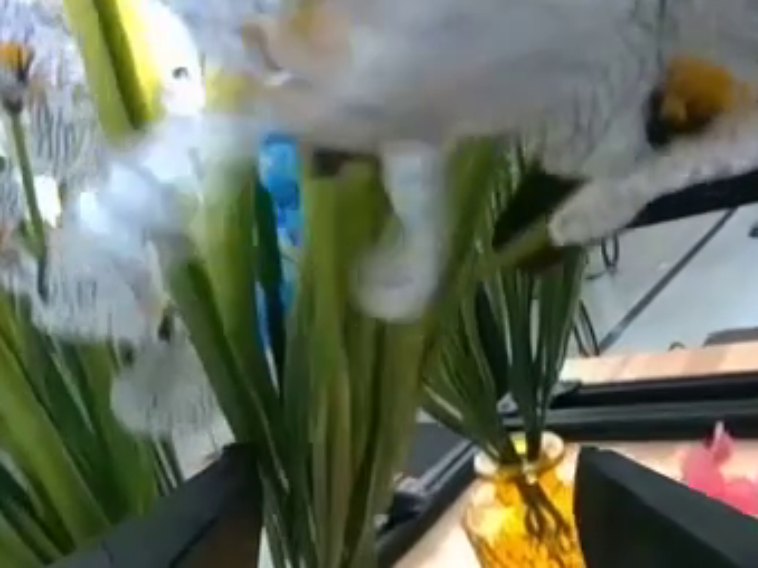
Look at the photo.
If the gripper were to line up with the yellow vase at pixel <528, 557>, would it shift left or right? right
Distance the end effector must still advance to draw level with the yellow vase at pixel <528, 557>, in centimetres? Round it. 19
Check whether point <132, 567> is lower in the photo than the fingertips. yes
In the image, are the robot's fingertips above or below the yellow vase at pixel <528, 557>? above
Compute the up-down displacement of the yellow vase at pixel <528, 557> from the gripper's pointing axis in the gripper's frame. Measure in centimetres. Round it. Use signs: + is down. 15
